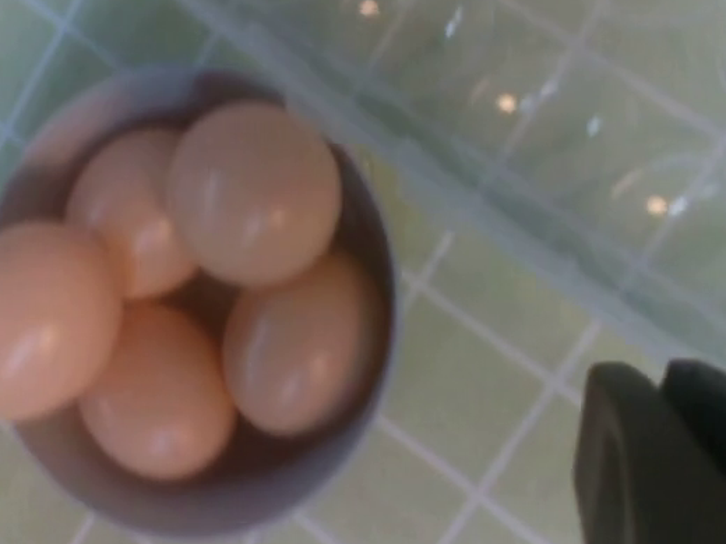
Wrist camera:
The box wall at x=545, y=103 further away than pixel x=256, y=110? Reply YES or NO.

YES.

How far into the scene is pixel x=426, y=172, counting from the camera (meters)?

Around 0.253 m.

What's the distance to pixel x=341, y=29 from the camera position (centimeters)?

Somewhere near 25.7 cm.

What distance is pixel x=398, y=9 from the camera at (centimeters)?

Its depth is about 25.3 cm.

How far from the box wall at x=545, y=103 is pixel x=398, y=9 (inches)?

Estimated: 2.1 in.

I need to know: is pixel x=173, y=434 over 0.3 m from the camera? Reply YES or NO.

NO.

